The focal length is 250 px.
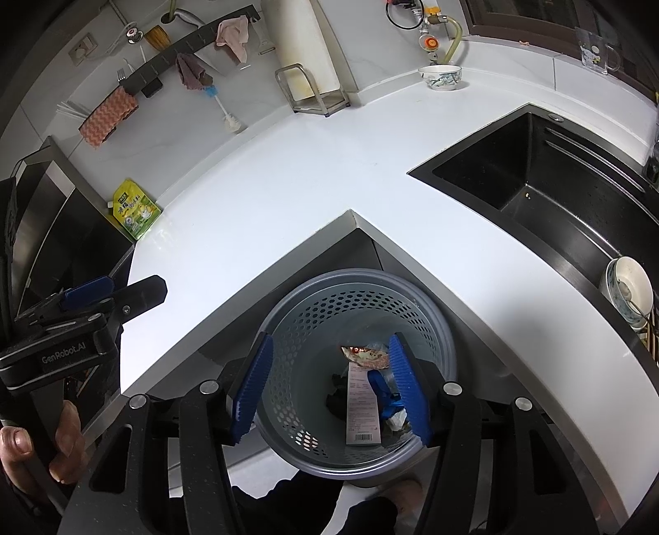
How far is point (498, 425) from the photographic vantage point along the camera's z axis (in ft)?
0.197

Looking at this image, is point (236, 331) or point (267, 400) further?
point (236, 331)

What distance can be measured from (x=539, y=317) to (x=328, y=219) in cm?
26.0

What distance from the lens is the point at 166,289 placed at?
13.9cm

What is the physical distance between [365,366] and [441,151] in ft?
1.316

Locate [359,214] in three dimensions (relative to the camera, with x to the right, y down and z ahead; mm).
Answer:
(34, -81, 299)

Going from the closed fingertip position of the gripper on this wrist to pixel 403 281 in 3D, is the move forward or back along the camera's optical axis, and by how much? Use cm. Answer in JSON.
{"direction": "forward", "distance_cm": 17.2}

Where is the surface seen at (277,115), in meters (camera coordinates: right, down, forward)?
(-0.170, -0.527, 0.668)

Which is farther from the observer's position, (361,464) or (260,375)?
(361,464)

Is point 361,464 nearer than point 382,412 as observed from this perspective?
Yes

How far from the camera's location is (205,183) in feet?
1.978

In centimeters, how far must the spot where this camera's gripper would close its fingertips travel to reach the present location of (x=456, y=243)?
17.4

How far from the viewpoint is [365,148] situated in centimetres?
38.7

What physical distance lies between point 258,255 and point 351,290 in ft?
0.454

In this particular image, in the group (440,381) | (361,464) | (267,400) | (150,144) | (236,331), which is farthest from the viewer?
(150,144)

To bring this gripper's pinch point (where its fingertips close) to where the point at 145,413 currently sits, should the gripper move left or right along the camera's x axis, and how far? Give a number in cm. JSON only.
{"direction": "left", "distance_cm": 5.9}

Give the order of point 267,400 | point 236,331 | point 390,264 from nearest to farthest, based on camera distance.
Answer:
point 267,400 → point 236,331 → point 390,264

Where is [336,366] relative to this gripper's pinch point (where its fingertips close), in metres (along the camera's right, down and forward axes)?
(0.010, 0.135, 0.361)

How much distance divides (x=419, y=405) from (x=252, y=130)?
828 mm

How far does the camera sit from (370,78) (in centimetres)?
48.9

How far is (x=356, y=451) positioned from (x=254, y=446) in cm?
83.9

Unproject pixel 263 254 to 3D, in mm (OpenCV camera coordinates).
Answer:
(-88, -35, 324)

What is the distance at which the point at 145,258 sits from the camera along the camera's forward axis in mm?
509

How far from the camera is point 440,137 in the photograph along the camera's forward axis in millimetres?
339

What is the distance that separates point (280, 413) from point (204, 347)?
0.483ft

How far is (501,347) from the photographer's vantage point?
171 mm

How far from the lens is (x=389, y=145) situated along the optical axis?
36.8 cm
